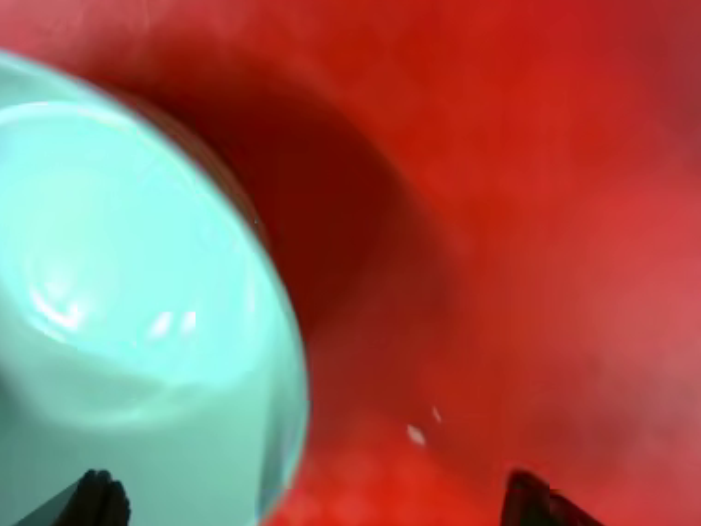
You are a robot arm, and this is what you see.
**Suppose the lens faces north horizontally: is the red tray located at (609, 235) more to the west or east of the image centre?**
east

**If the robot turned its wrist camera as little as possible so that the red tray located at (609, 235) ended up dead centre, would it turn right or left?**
right

